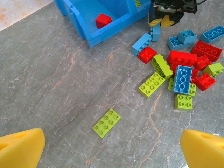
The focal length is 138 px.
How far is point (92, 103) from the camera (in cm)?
34.6
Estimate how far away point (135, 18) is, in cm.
40.7
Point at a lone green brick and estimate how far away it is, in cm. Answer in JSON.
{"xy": [107, 122], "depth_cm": 31.6}
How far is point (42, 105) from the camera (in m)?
0.352
